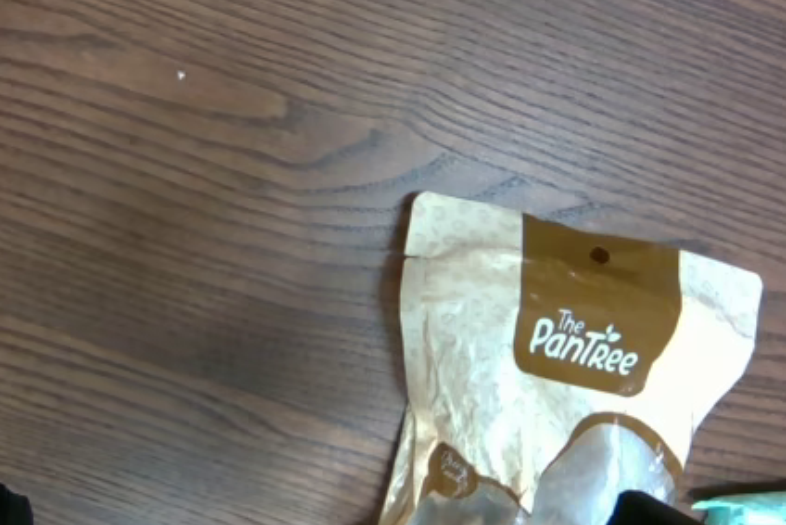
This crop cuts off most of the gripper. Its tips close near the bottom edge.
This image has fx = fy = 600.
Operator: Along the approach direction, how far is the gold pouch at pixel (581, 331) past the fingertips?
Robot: The gold pouch at pixel (581, 331) is 0.13 m ahead.
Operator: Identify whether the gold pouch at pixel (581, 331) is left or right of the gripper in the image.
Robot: The answer is right.
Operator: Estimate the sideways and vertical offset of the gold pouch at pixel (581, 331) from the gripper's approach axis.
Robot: Aligning the claw with the gold pouch at pixel (581, 331) in the gripper's frame takes 0.10 m right and 0.04 m down.
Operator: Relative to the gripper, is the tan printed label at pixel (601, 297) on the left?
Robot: No.
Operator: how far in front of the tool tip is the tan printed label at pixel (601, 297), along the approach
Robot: 0.14 m from the fingertips.
